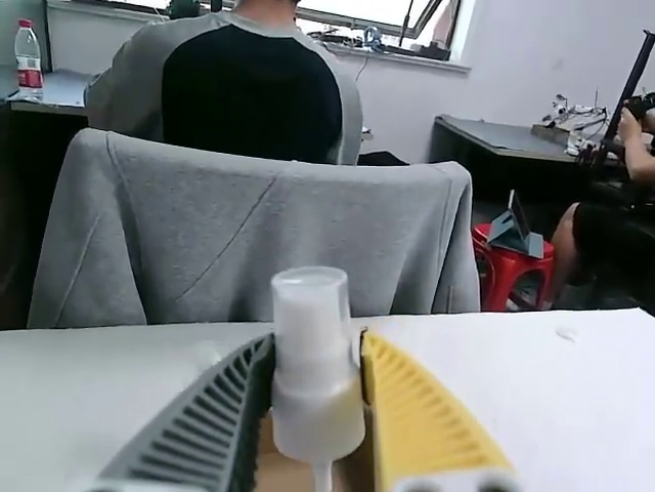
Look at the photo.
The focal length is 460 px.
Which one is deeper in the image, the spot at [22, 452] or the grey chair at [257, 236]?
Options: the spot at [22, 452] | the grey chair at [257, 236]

the grey chair at [257, 236]

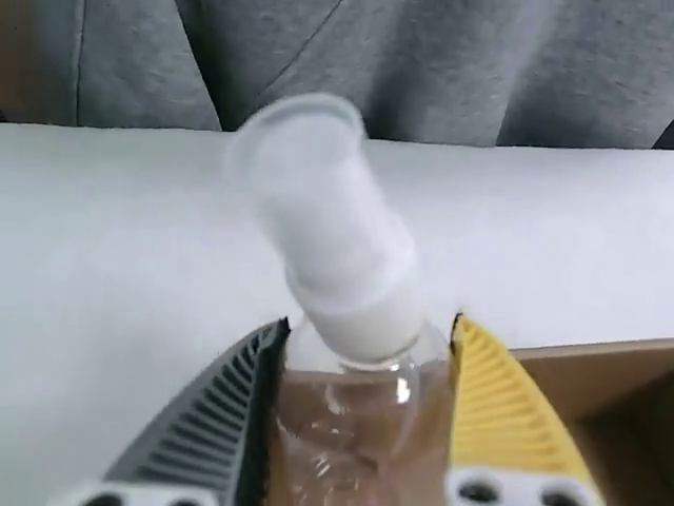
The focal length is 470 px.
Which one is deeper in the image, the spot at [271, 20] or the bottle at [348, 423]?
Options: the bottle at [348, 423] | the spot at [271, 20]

the spot at [271, 20]

